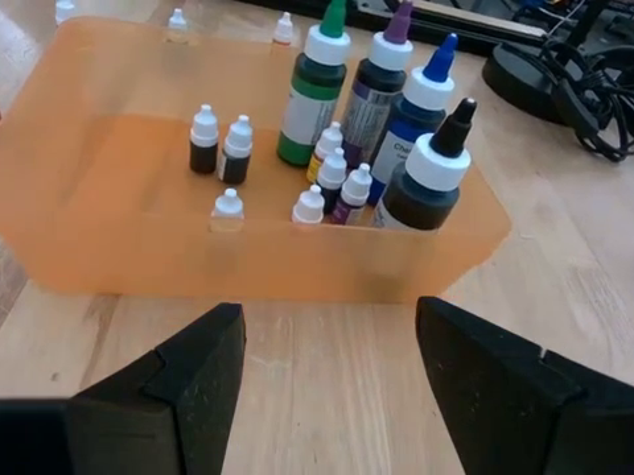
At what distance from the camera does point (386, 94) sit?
0.28 m

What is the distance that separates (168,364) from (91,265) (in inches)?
5.94

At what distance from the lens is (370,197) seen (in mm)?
307

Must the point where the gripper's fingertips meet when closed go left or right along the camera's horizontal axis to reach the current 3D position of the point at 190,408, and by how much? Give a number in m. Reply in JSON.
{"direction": "left", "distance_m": 0.022}

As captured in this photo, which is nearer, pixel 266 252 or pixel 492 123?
pixel 266 252

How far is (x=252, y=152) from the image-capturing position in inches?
12.72

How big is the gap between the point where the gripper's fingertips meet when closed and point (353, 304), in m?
0.14

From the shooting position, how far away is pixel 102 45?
0.916ft

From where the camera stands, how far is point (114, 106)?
30.9cm

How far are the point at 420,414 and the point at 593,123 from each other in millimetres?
368

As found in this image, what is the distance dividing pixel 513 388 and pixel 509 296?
0.23m

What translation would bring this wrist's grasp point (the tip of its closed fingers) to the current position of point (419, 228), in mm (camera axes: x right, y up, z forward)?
(46, 23, 103)

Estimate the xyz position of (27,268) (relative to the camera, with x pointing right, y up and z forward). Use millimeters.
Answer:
(-135, -14, 189)

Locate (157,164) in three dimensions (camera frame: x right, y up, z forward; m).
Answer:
(-0.111, 0.051, 0.290)

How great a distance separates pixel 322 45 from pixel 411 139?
0.08 meters

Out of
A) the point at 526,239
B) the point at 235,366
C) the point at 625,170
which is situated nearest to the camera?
the point at 235,366

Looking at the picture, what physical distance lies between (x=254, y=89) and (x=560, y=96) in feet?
1.01

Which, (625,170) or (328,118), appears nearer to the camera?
(328,118)

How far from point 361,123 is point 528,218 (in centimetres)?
16.0

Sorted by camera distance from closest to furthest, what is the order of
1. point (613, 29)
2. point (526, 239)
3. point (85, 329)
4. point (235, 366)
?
point (235, 366), point (85, 329), point (526, 239), point (613, 29)

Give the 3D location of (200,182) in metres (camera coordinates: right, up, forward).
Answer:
(-0.080, 0.037, 0.288)

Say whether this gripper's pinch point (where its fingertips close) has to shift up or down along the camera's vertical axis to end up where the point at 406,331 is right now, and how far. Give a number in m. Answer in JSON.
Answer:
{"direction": "down", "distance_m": 0.034}

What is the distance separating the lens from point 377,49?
0.904ft

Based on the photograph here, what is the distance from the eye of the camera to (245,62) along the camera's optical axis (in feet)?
1.01

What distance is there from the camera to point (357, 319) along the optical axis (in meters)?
0.24

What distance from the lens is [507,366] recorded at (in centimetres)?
7.1

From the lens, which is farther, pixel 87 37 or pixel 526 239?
pixel 526 239
